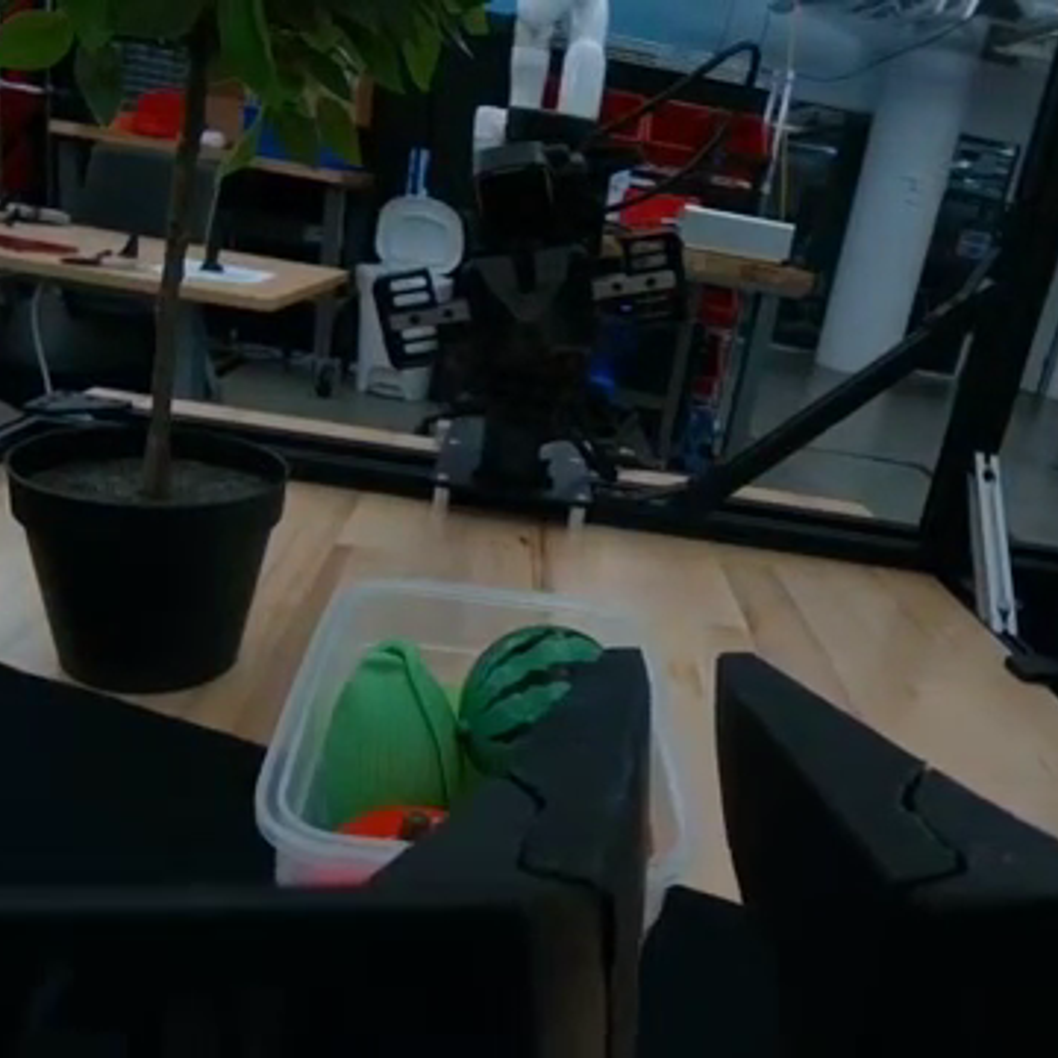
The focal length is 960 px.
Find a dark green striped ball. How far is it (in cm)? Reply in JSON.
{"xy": [521, 674], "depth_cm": 32.4}
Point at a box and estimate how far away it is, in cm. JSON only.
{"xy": [451, 618], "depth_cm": 41.1}
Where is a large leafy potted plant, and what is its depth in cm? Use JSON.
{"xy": [116, 509], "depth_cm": 39.9}
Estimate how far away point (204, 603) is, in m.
0.44
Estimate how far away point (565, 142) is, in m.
0.69
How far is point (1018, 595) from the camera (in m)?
0.80
